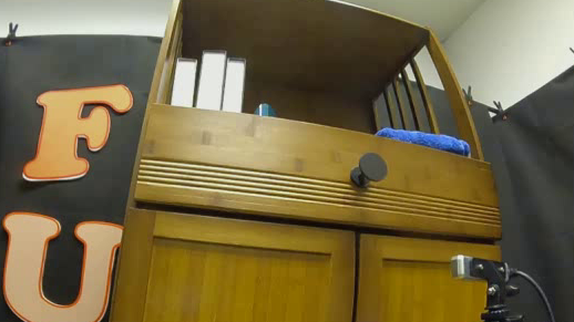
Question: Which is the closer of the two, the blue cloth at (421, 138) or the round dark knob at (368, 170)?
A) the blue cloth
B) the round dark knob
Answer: B

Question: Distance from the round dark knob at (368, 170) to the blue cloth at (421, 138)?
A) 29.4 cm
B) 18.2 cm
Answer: B

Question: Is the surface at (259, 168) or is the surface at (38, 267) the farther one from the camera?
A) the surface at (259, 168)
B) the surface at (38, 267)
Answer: B

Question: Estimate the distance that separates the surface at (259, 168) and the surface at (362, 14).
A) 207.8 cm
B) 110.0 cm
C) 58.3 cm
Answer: C

